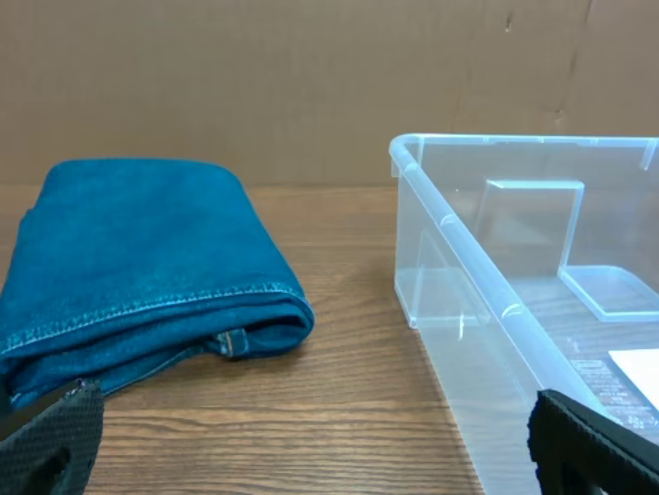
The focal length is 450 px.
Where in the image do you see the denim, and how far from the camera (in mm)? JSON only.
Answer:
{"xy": [133, 277], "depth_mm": 306}

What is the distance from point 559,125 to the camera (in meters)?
0.623

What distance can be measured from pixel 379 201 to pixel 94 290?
0.380 metres

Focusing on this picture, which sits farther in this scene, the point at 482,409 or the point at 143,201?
the point at 143,201

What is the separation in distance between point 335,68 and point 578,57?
12.42 inches

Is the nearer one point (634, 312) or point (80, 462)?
point (80, 462)

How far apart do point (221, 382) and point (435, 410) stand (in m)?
0.149

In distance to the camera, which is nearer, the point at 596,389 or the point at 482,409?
the point at 482,409

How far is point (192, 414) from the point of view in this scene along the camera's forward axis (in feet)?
0.942

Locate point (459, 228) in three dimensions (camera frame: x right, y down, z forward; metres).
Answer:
(0.070, -0.010, 0.243)

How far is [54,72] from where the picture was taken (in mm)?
521

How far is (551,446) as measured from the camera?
8.8 cm

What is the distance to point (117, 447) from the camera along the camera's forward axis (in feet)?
0.865

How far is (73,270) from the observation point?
0.326 meters

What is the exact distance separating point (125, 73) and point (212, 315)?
15.31 inches

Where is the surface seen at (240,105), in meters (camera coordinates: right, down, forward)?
(-0.113, -0.181, 0.564)

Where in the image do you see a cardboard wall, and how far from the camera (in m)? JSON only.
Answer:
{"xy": [284, 83], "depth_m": 0.556}

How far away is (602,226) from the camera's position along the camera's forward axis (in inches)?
16.87

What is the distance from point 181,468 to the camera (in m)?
0.255
